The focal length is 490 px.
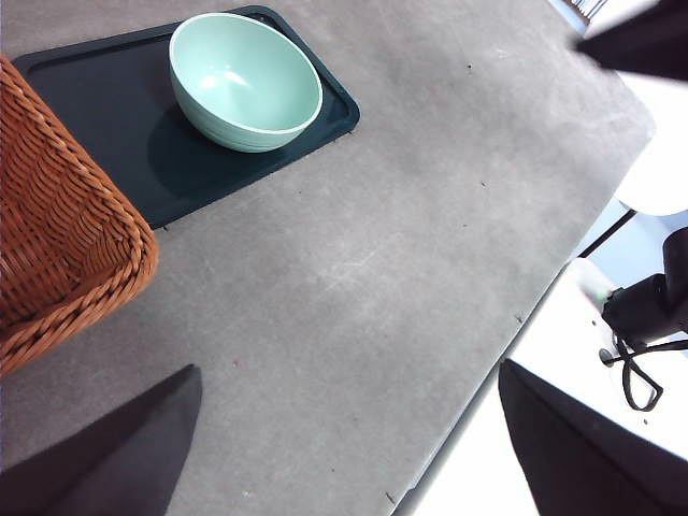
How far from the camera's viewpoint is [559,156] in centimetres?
65.3

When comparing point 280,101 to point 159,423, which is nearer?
point 159,423

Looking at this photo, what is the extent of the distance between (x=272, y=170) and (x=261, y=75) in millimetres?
90

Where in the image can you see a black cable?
(634,377)

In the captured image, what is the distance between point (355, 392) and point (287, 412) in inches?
2.17

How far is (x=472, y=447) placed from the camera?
389mm

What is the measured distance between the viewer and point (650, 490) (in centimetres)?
7.0

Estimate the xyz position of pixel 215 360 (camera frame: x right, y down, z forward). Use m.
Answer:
(-0.092, 0.069, 0.330)

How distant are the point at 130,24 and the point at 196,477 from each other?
0.377 m

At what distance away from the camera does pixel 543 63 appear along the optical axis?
75.6cm

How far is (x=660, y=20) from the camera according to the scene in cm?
21.7

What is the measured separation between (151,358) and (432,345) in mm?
223

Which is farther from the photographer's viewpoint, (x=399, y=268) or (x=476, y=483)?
(x=399, y=268)

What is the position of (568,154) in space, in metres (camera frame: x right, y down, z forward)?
(0.292, -0.141, 0.665)

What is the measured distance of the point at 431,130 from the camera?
55.4cm

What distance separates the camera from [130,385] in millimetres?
300

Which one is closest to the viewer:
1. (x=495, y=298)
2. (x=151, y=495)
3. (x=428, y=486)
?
(x=151, y=495)

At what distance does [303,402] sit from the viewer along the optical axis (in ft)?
1.127
